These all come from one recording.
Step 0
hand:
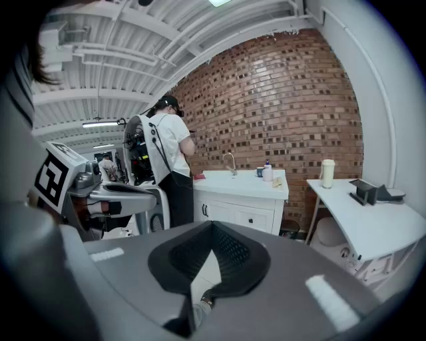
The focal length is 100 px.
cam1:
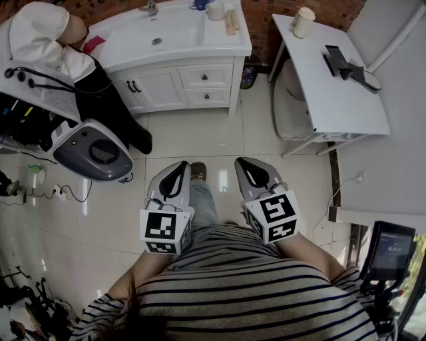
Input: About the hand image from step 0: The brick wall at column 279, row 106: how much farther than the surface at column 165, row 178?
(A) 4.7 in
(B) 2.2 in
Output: (A)
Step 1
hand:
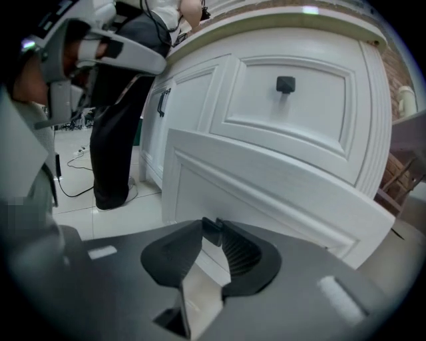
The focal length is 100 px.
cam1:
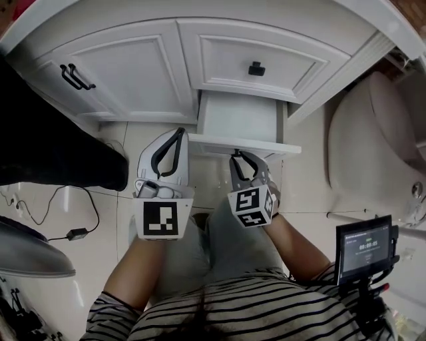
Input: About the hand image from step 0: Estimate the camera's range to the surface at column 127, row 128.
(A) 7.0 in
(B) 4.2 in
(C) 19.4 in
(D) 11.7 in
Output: (C)
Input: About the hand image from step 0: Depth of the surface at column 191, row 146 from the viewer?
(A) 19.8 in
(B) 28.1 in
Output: (B)
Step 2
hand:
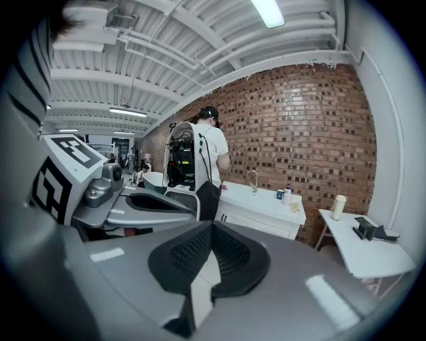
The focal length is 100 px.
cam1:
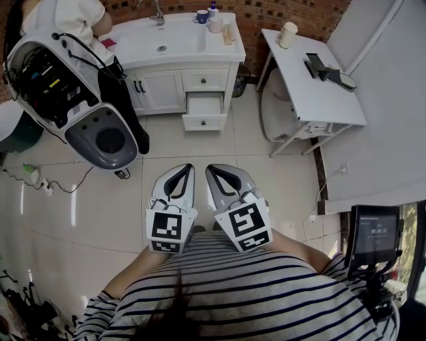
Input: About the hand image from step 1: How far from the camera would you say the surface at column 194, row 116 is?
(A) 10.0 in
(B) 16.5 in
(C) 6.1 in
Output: (A)
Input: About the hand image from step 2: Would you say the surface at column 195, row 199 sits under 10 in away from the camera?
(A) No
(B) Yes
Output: (A)
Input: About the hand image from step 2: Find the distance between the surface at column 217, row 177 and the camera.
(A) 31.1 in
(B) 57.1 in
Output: (A)
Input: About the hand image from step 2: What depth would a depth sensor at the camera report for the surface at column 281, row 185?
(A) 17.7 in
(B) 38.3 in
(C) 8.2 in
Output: (B)
